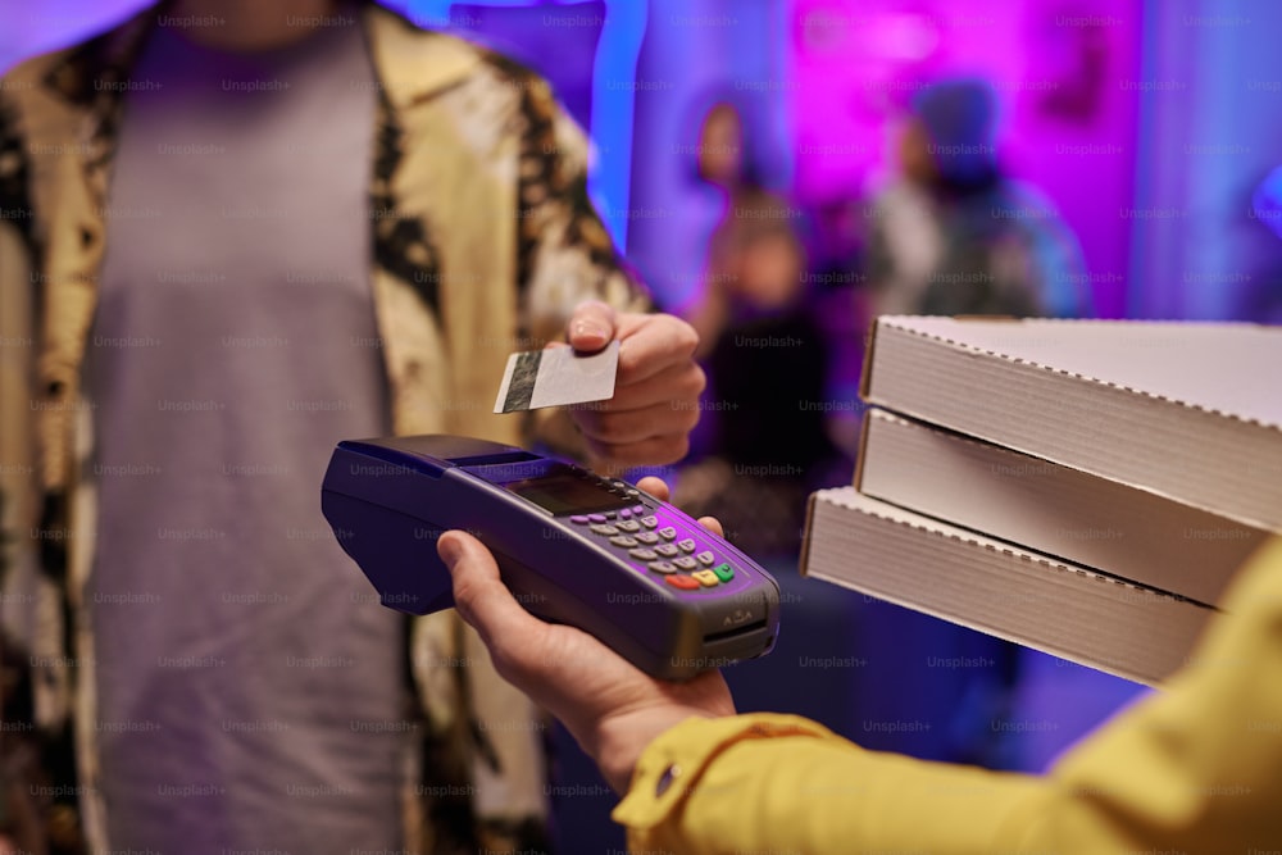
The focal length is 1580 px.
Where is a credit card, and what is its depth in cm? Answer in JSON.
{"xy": [557, 378], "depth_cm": 82.8}
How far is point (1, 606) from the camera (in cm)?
113.7
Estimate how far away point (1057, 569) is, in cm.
71.3
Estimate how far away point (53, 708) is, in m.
1.14
